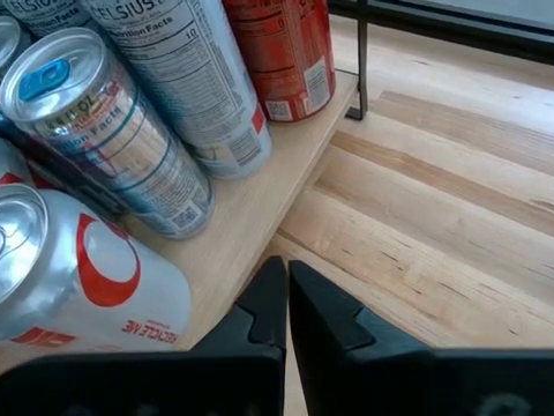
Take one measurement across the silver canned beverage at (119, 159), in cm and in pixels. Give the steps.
True span ≈ 13.5 cm
Edge pixels: (30, 47), (181, 237)
Span in pixels = √((181 − 30)² + (237 − 47)²) = 243 px
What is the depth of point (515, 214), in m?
0.256
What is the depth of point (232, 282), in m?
0.242
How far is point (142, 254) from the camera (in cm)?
19.5
